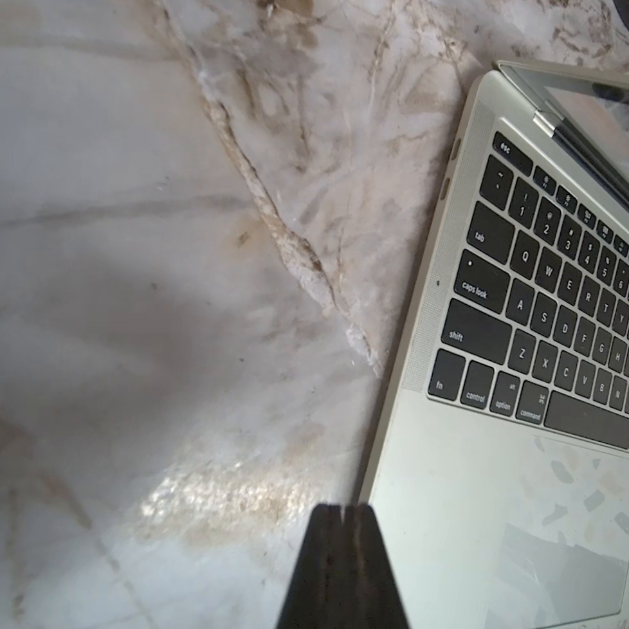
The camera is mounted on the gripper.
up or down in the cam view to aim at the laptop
up
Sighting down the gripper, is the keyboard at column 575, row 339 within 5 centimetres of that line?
nope
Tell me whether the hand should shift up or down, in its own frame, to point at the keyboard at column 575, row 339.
down
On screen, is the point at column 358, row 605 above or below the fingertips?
below
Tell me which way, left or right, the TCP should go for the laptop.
right
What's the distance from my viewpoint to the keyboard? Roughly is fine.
21 centimetres
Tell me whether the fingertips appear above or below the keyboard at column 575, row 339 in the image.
below
